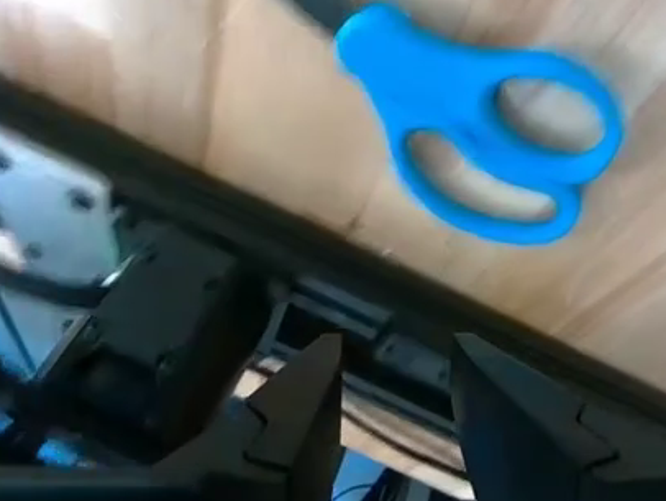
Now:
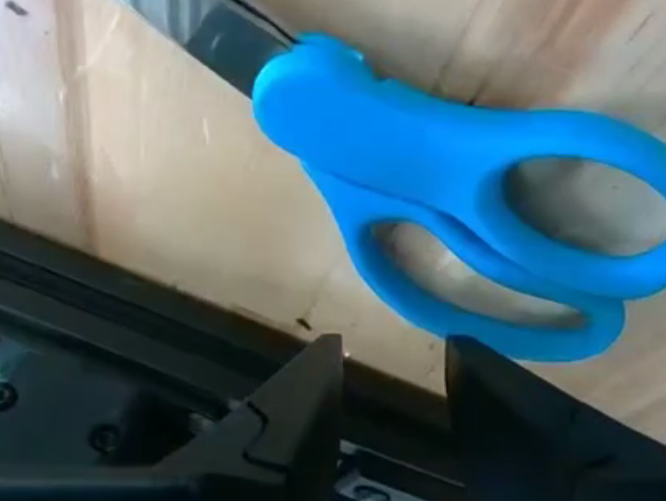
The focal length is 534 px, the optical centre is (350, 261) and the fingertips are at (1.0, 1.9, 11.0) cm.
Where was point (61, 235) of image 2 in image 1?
[182, 151]
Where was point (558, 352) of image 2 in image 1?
[539, 235]
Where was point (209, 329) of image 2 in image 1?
[286, 225]
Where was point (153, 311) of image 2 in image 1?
[246, 210]
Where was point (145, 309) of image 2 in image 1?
[240, 208]
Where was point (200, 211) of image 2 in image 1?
[288, 132]
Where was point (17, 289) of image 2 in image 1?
[150, 189]
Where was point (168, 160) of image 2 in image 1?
[270, 92]
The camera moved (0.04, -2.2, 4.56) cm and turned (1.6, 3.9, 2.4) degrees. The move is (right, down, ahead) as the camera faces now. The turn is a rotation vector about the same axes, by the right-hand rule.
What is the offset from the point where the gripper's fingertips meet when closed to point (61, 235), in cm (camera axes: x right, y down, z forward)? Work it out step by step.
Match in image 1: (182, 151)
Lens distortion: small
Without the rotation = (182, 151) rotated by (-1.6, -3.9, -2.4) degrees = (138, 172)
Parallax in x = 138 − 61 = 77 px
Pixels from centre = 138 − 350 = -212 px
Depth = (focal length × move right − pixels from centre × move ahead) ÷ parallax = (534 × 0.04 − (-212) × 4.56) ÷ 77 = (21.36 − (-966.72)) ÷ 77 = 988.08 ÷ 77 = 12.8 cm
Right of the camera = (x − centre x) × depth ÷ focal length = (61 − 350) × 12.8 ÷ 534 = -6.9 cm
Down from the camera = (y − centre y) × depth ÷ focal length = (235 − 261) × 12.8 ÷ 534 = -0.6 cm
From the fingertips = (right, down, depth) − fingertips = (-6.9, -0.6, 12.8) − (1.0, 1.9, 11.0) = (-7.9, -2.5, 1.8) cm
If I closed now, would that point be between the fingertips? no
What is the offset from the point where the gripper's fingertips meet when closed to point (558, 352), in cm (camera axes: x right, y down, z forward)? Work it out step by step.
Match in image 1: (539, 235)
Lens distortion: small
Without the rotation = (539, 235) rotated by (-1.6, -3.9, -2.4) degrees = (498, 243)
Parallax in y = 243 − 352 = -109 px
Pixels from centre = 243 − 261 = -18 px
Depth = (focal length × move down − pixels from centre × move ahead) ÷ parallax = (534 × (-2.2) − (-18) × 4.56) ÷ (-109) = (-1174.8 − (-82.08)) ÷ (-109) = -1092.72 ÷ (-109) = 10.0 cm
Right of the camera = (x − centre x) × depth ÷ focal length = (558 − 350) × 10.0 ÷ 534 = 3.9 cm
Down from the camera = (y − centre y) × depth ÷ focal length = (352 − 261) × 10.0 ÷ 534 = 1.7 cm
From the fingertips = (right, down, depth) − fingertips = (3.9, 1.7, 10.0) − (1.0, 1.9, 11.0) = (2.9, -0.2, -1.0) cm
If I closed now, would that point be between the fingertips? maybe
